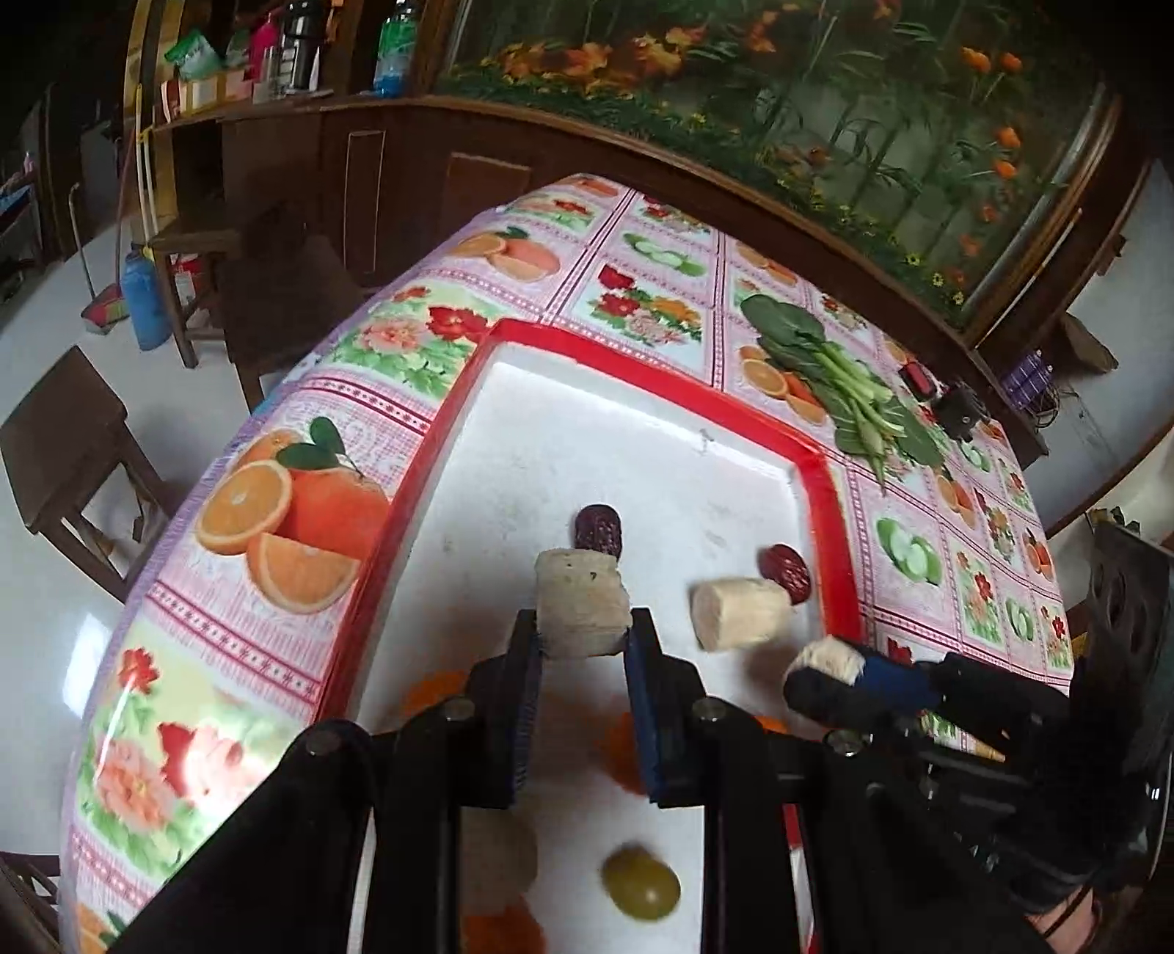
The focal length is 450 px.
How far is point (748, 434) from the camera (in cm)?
24.4
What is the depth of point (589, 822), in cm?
13.0
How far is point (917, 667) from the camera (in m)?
0.135
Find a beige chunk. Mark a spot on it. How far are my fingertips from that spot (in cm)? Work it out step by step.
Where the fingertips would meet: pixel (580, 623), depth ≈ 13.1 cm
Beige chunk: pixel (585, 610), depth ≈ 10.9 cm
Forward = object depth - fingertip depth = 10.9 - 13.1 = -2.2 cm
Right of the fingertips ≈ 0.1 cm
Down from the fingertips ≈ -0.9 cm
Total distance = √(forward² + right² + down²) = √((-2.2)² + 0.1² + (-0.9)²) = 2.4 cm
